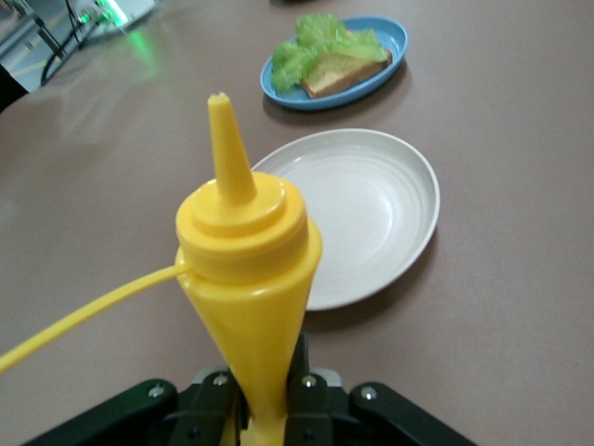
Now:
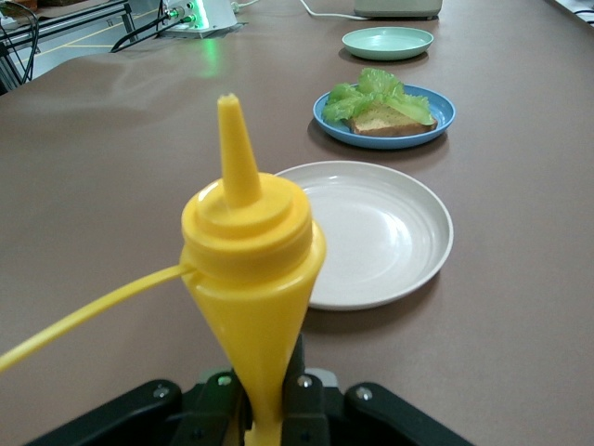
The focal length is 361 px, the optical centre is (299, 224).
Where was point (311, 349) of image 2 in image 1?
[334, 349]
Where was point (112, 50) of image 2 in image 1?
[42, 81]
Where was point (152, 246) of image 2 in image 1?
[154, 290]
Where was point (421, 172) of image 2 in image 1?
[389, 116]
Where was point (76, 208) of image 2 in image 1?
[71, 273]
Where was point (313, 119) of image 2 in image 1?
[264, 95]
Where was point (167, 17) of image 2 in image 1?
[81, 25]
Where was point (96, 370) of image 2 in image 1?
hidden
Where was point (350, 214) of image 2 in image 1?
[331, 191]
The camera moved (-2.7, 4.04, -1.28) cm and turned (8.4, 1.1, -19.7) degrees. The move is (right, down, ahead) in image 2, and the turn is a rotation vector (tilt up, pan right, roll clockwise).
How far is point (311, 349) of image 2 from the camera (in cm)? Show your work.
Match in image 1: (334, 349)
Lens distortion: small
Corrected for the turn = (334, 349) rotated by (-8.4, -1.1, 19.7) degrees = (273, 415)
Disparity in y = 415 - 349 = 66 px
Pixels from centre = 415 - 224 = 191 px
Depth = (focal length · move down - pixels from centre · move ahead) / disparity = (361 · 4.04 - 191 · (-1.28)) / 66 = (1458.44 - (-244.48)) / 66 = 1702.92 / 66 = 25.8 cm
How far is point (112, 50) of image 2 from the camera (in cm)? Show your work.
Match in image 1: (42, 81)
Lens distortion: small
Corrected for the turn = (42, 81) rotated by (-8.4, -1.1, 19.7) degrees = (99, 63)
Disparity in x = 99 - 112 = -13 px
Pixels from centre = 99 - 299 = -200 px
Depth = (focal length · move right - pixels from centre · move ahead) / disparity = (361 · (-2.7) - (-200) · (-1.28)) / (-13) = (-974.7 - 256) / (-13) = -1230.7 / (-13) = 94.7 cm
